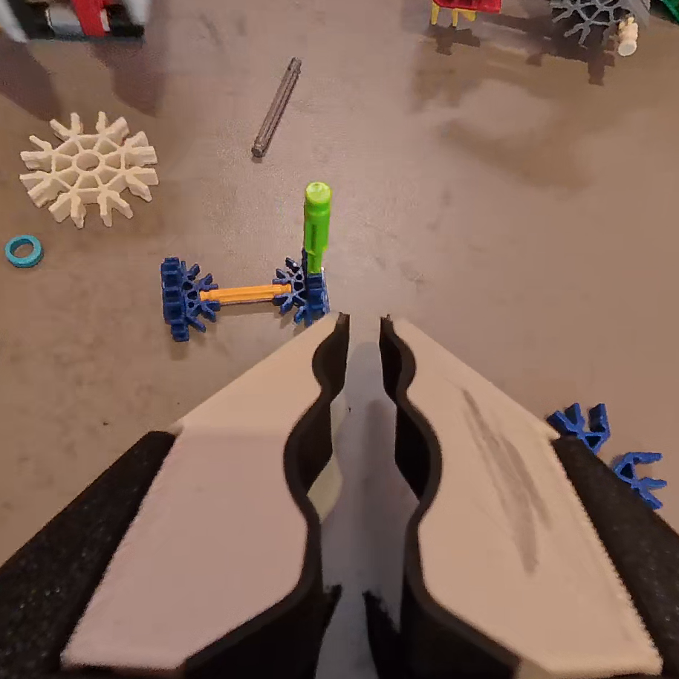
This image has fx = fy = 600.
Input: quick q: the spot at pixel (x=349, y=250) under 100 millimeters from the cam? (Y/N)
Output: N
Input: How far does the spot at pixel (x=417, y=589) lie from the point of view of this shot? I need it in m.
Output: About 0.070 meters.
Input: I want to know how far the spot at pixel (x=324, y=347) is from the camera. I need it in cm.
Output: 12.0 centimeters or so.
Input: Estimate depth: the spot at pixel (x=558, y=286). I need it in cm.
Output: Roughly 18.7 centimeters from the viewpoint.
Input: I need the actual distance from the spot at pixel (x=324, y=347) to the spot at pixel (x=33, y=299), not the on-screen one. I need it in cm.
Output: Roughly 9.9 centimeters.
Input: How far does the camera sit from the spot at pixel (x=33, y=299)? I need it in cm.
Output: Roughly 17.4 centimeters.
